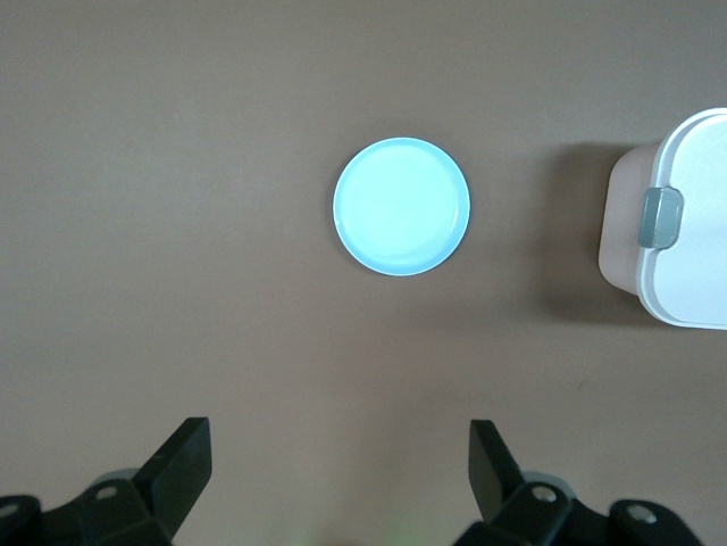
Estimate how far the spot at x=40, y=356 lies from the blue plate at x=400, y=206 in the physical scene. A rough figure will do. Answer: Roughly 22 inches
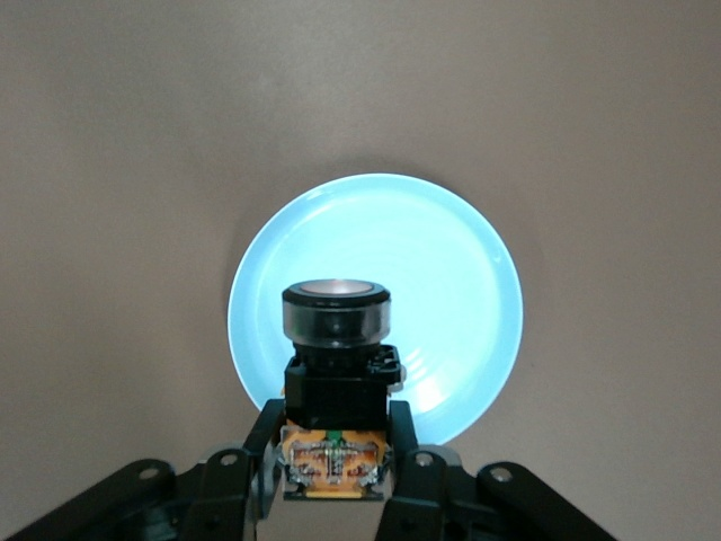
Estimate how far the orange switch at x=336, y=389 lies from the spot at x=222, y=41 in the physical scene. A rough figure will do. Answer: Roughly 9 inches
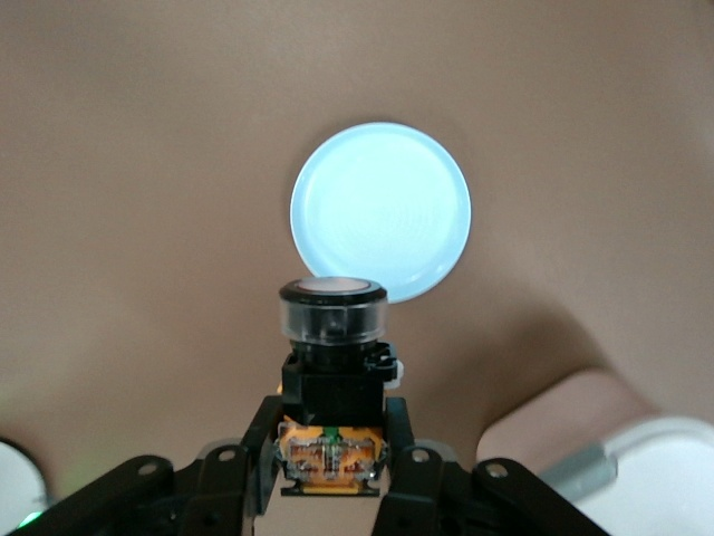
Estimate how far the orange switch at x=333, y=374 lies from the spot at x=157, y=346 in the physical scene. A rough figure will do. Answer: Roughly 18 inches
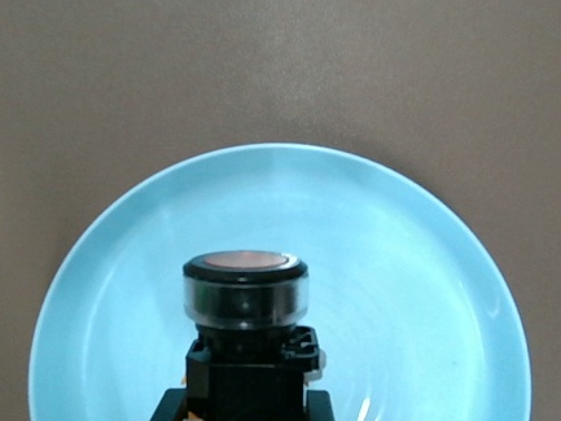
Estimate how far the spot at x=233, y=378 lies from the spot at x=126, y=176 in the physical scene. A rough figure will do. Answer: Roughly 4 inches
